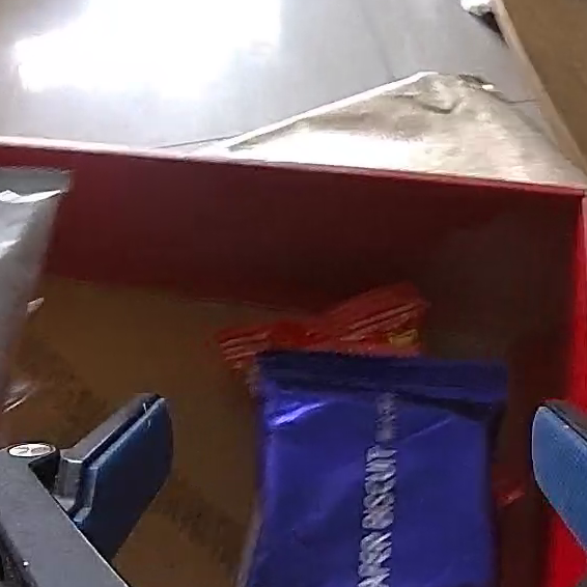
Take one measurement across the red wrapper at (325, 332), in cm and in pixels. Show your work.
Physical size ≈ 7.3 cm
Endpoints: (220, 351), (425, 316)
Size in the image = √((425 - 220)² + (351 - 316)²) = 208 px
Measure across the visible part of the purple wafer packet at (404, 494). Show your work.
Physical size ≈ 6.7 cm
Endpoints: (257, 486), (493, 500)
Size in the image = √((493 - 257)² + (500 - 486)²) = 236 px
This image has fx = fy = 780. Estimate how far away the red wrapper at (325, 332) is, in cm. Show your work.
Distance from the camera = focal length · physical size / size in the image = 780 · 7.3 / 208 = 27.4 cm
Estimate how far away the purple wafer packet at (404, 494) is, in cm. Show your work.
Distance from the camera = focal length · physical size / size in the image = 780 · 6.7 / 236 = 22.1 cm
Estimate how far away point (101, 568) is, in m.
0.068
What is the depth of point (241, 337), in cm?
27.3
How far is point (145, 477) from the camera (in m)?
0.115
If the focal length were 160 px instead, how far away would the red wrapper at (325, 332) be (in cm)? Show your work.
Distance from the camera = focal length · physical size / size in the image = 160 · 7.3 / 208 = 5.6 cm
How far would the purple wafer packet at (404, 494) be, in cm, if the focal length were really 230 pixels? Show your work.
Distance from the camera = focal length · physical size / size in the image = 230 · 6.7 / 236 = 6.5 cm
